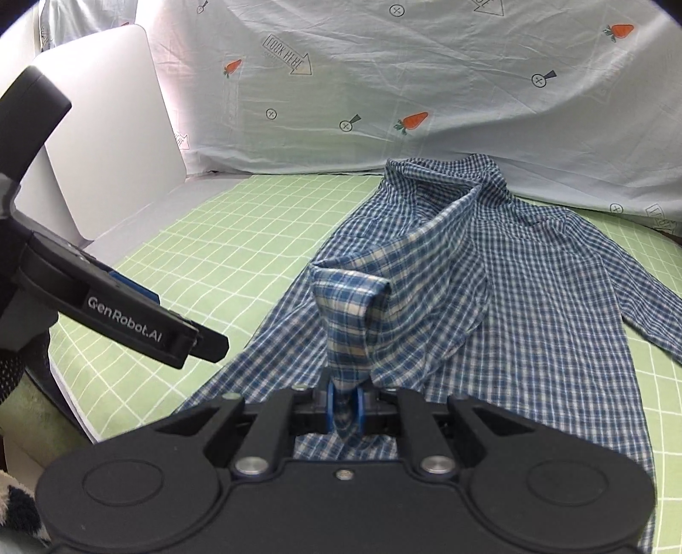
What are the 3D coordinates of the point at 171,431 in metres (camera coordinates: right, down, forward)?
(-0.046, 0.035, 0.067)

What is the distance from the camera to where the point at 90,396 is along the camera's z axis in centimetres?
25.6

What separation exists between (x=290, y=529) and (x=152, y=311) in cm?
11.1

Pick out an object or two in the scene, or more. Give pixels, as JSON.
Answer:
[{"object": "sleeve cuff", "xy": [350, 315]}]

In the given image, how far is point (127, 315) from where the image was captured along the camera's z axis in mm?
106

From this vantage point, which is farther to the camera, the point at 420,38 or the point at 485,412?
the point at 420,38

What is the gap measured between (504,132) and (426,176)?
0.704 feet

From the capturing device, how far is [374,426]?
0.313 ft

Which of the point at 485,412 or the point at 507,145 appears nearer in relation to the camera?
the point at 485,412

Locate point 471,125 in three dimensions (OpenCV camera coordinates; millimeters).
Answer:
(233, -327, 509)

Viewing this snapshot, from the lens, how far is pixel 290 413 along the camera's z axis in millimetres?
83

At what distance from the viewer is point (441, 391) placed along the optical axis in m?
0.25

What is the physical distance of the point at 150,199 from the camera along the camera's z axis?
2.395 feet

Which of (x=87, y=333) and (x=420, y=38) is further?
(x=420, y=38)

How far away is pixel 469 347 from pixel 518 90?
0.49m

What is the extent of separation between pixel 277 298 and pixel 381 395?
27.4cm

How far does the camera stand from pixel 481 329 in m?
0.29

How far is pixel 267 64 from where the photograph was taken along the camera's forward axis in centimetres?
55.4
